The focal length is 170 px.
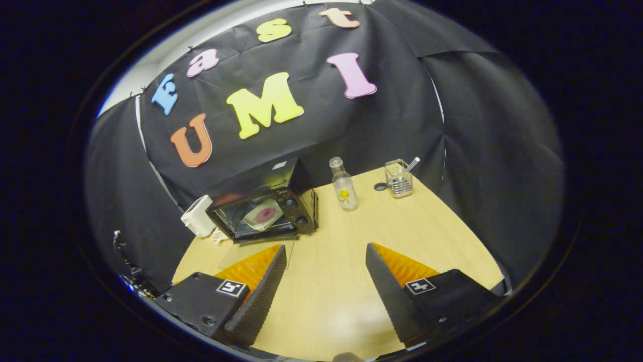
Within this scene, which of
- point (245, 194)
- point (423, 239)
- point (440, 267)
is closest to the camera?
point (440, 267)

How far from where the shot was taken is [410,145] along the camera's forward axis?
76.6 centimetres

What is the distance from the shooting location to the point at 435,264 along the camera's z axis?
9.82 inches

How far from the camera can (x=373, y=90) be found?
0.632 meters

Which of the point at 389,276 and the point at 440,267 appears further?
the point at 440,267

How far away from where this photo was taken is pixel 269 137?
2.450 ft

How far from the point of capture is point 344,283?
302 millimetres

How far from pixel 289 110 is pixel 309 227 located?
605 mm

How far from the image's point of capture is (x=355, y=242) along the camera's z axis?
409mm

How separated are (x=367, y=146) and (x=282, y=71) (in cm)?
62.6

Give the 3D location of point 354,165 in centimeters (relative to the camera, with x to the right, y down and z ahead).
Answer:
(16.5, -11.3, 82.4)

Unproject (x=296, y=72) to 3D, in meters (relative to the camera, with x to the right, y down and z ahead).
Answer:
(-0.127, -0.621, 0.597)

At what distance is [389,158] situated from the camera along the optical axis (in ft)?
2.640

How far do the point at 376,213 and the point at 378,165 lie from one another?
42.5 cm

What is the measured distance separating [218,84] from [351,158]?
2.901 feet

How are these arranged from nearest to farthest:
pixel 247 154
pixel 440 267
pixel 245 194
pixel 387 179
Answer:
1. pixel 440 267
2. pixel 245 194
3. pixel 387 179
4. pixel 247 154

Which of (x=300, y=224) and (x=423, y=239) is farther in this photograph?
(x=300, y=224)

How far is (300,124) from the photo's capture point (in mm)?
725

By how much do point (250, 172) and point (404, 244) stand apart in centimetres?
80.8

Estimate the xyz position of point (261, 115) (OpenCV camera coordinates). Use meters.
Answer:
(-0.302, -0.392, 0.695)

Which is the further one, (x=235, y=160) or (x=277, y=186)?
(x=235, y=160)

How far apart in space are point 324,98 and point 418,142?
57.1cm

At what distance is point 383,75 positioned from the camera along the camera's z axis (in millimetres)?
587
